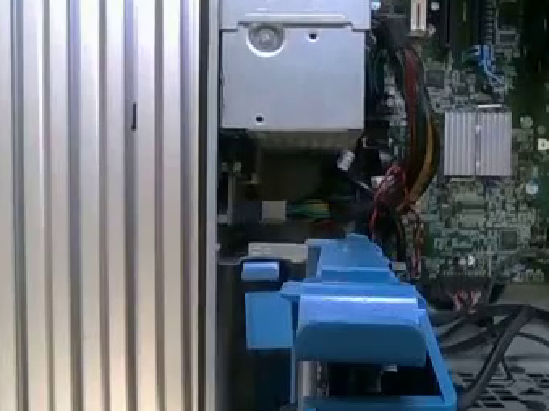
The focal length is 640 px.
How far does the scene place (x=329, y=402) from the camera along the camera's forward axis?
100 millimetres

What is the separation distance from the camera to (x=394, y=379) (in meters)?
0.106

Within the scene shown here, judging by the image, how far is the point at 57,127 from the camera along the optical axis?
17.52 inches

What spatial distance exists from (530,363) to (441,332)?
0.234 feet

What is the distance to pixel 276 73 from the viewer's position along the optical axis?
0.915 ft

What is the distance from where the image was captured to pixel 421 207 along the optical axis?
42.0 centimetres

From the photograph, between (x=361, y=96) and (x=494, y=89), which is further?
(x=494, y=89)

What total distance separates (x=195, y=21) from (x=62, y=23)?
0.296 feet

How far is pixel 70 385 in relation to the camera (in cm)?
44.2

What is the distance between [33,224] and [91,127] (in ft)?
0.255

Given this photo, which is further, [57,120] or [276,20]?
[57,120]

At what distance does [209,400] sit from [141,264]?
179 millimetres

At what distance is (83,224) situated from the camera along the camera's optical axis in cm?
44.4

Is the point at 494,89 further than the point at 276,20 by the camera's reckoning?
Yes

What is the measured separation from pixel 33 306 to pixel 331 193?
0.734ft

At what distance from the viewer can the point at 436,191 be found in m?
0.420

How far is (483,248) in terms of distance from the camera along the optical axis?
0.420m

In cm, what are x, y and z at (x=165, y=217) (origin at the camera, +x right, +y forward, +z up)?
(-7.4, 44.3, -0.9)

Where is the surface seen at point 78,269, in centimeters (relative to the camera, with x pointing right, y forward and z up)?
(-13.4, 44.4, -4.4)

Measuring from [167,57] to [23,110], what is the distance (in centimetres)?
10.5

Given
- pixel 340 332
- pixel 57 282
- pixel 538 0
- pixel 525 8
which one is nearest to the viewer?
pixel 340 332

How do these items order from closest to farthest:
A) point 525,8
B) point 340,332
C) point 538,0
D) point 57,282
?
point 340,332 → point 538,0 → point 525,8 → point 57,282

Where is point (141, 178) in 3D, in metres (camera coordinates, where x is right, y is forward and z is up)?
(-0.091, 0.444, 0.018)
